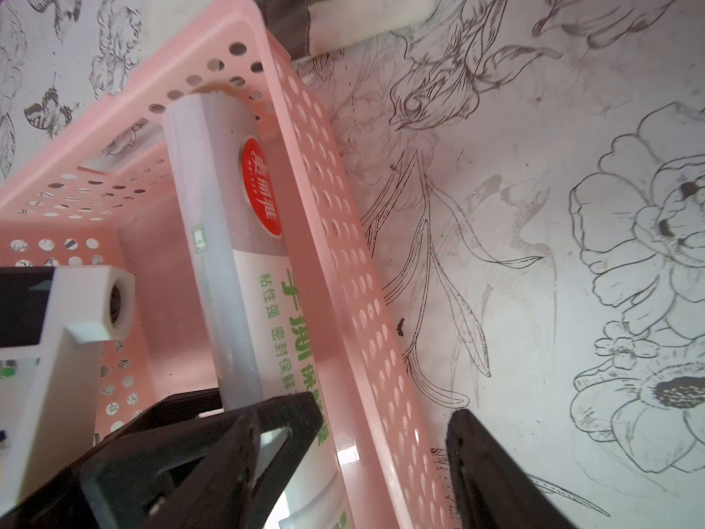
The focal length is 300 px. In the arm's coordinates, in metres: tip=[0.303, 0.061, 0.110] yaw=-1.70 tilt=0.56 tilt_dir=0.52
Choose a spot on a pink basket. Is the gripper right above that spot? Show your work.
Pink basket: at (97, 217)
Where the gripper would land: (380, 392)
Error right in the picture ≈ -0.259 m
Error up in the picture ≈ 0.077 m
Picture right, in the arm's axes = (cos(yaw), sin(yaw)) = (cos(-1.70), sin(-1.70)) = (-0.129, -0.992)
Picture up, in the arm's axes = (-sin(yaw), cos(yaw)) = (0.992, -0.129)
Move = error right * picture right + error up * picture up = -0.259 * (-0.129, -0.992) + 0.077 * (0.992, -0.129) = (0.110, 0.247) m
Goal = tip + move = (0.303, 0.061) + (0.110, 0.247) = (0.413, 0.308) m
Length of the move = sqrt(0.110^2 + 0.247^2) = 0.270 m
Lined up (within 0.02 m)? 0.270 >= 0.02, so no
